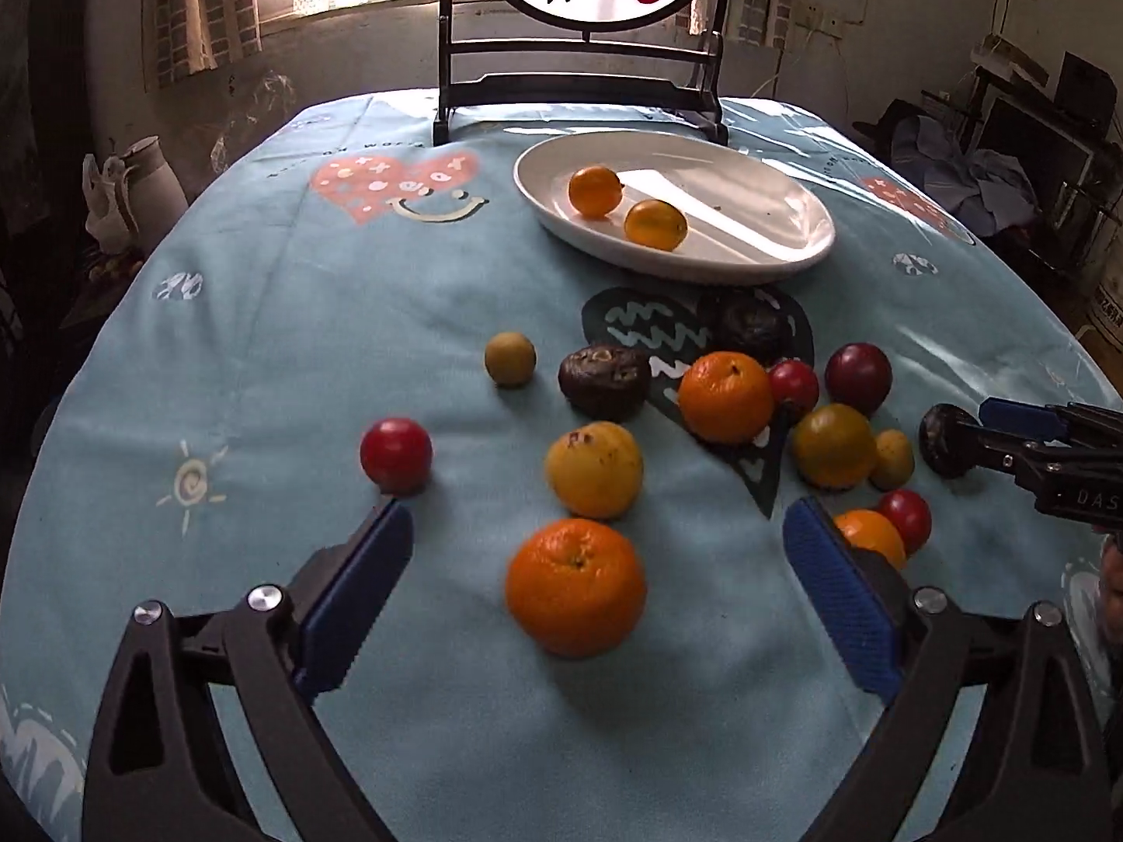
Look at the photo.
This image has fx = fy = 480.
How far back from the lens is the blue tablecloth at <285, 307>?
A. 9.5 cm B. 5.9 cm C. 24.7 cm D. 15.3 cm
C

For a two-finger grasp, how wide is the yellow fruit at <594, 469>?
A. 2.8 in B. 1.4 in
B

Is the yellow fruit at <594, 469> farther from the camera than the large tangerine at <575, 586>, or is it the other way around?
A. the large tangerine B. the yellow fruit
B

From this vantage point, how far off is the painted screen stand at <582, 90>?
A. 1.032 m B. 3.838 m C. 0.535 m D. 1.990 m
C

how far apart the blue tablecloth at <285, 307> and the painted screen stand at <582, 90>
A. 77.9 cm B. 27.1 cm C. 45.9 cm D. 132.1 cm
C

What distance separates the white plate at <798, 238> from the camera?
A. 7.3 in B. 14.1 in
B

